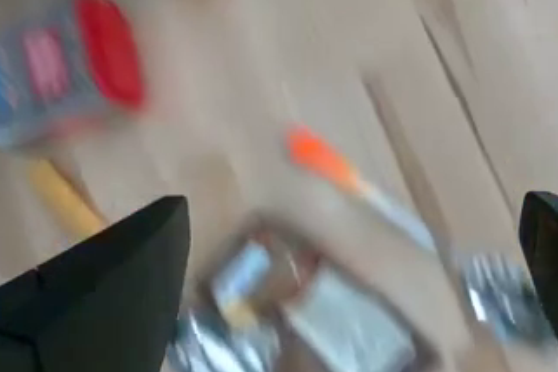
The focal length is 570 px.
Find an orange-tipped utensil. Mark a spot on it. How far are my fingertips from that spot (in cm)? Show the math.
Where the fingertips would meet: pixel (370, 223), depth ≈ 10.9 cm
Orange-tipped utensil: pixel (315, 157), depth ≈ 31.5 cm
Ahead = object depth - fingertip depth = 31.5 - 10.9 = 20.6 cm
Right of the fingertips ≈ -1.1 cm
Down from the fingertips ≈ -0.2 cm
Straight-line distance = √(ahead² + right² + down²) = √(20.6² + (-1.1)² + (-0.2)²) = 20.6 cm
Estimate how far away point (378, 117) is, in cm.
31.3
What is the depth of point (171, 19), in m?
0.343
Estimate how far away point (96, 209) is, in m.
0.338
